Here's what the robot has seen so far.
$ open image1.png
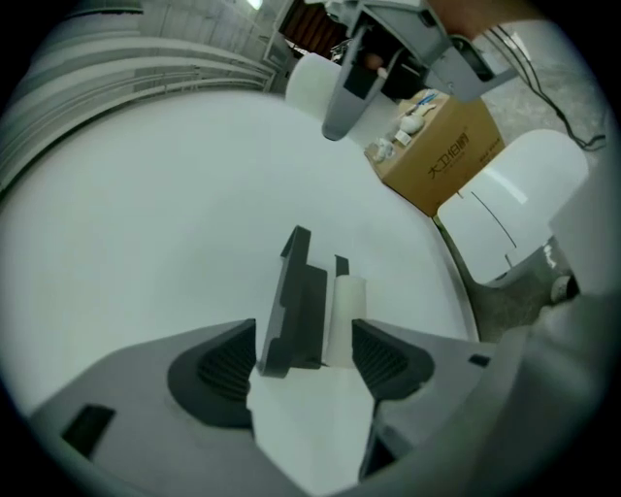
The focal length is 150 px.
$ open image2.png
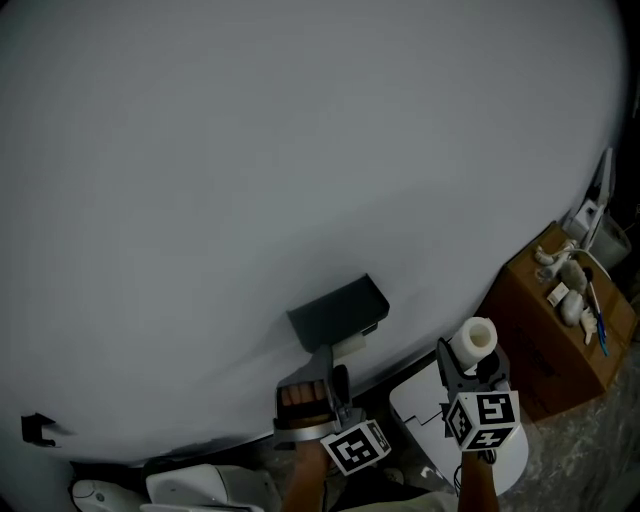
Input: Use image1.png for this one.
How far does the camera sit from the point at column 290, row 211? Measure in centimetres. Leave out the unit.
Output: 34.7
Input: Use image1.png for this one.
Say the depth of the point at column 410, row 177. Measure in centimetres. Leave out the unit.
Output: 72.8
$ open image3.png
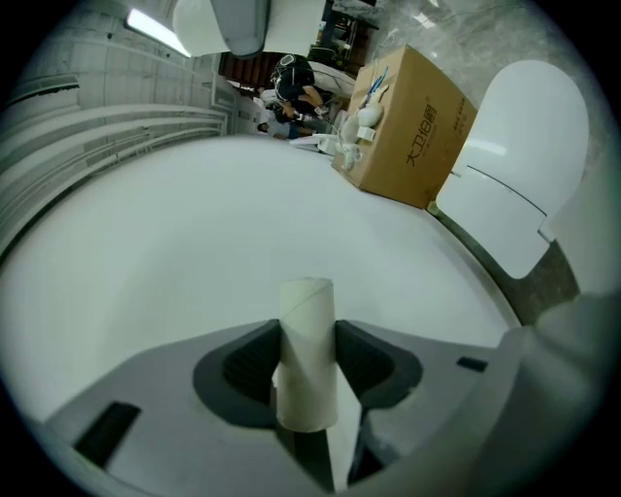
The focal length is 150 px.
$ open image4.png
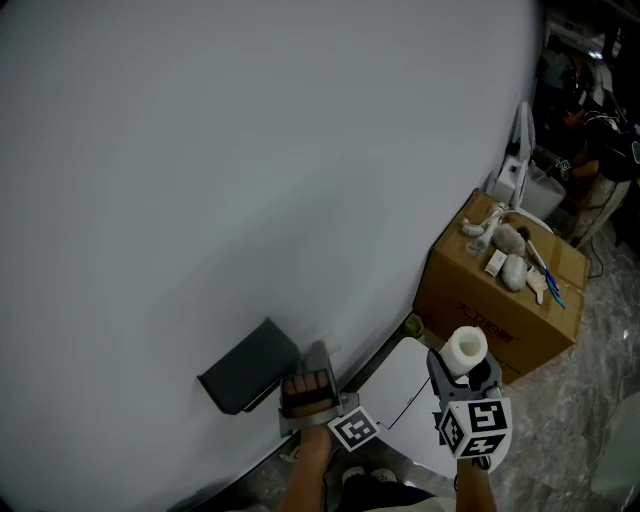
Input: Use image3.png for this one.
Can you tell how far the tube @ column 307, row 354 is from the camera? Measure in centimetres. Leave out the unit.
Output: 10.1
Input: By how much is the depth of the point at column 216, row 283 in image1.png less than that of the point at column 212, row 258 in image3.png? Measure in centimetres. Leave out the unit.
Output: 3.8
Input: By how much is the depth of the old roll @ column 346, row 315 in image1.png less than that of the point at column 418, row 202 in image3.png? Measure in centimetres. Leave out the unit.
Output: 60.7
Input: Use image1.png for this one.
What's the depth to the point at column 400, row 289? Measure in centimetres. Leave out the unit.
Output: 35.0
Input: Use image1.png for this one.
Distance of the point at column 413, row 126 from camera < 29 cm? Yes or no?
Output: No.
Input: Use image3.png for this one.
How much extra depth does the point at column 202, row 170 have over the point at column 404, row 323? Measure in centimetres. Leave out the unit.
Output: 35.7
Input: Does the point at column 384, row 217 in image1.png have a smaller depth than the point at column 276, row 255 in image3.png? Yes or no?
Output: No.
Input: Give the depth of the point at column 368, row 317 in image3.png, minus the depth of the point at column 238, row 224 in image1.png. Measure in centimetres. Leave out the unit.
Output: -5.8
